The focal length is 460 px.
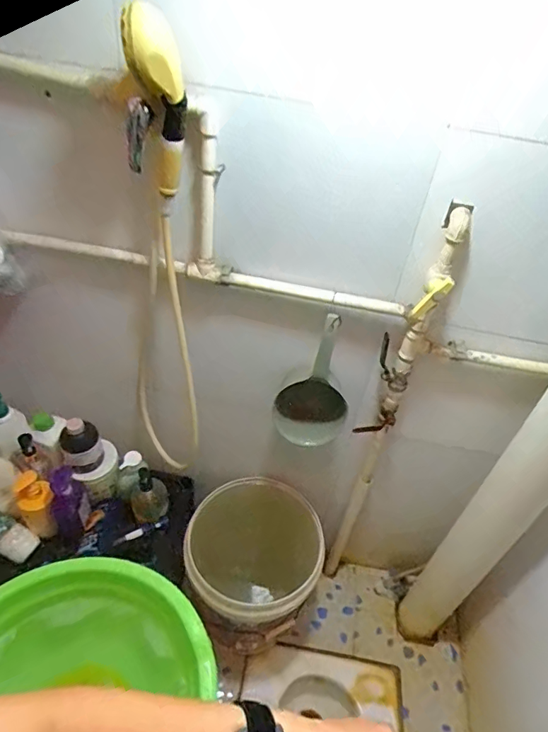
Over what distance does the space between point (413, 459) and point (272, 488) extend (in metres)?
0.371

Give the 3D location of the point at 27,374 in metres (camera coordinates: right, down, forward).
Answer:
(-0.621, 0.023, 1.192)

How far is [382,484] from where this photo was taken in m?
1.097

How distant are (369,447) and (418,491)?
7.06 inches

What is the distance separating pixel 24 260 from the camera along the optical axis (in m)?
0.841

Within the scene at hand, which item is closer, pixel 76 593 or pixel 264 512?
pixel 76 593

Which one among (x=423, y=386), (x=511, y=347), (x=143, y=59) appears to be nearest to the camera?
(x=143, y=59)

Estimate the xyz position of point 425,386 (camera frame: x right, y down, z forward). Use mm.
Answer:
(308, 43, 935)

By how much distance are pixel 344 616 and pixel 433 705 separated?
0.294 m

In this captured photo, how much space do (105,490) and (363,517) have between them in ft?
2.104

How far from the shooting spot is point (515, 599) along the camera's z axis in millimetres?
1028

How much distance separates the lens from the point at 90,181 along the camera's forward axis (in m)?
0.783

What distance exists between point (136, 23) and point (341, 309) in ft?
1.496

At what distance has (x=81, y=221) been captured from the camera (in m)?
0.882

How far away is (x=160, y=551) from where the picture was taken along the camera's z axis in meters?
1.109

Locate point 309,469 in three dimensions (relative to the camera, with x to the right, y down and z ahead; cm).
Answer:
(8.9, 26.1, 115.8)

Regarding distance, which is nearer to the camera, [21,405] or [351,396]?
[351,396]

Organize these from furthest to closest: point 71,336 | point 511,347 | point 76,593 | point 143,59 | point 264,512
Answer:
point 264,512 > point 71,336 > point 511,347 > point 76,593 > point 143,59

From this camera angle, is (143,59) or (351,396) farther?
(351,396)

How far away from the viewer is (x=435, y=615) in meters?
1.151

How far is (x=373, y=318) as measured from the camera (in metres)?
0.784

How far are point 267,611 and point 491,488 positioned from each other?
1.771 feet

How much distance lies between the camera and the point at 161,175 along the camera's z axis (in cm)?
69.4
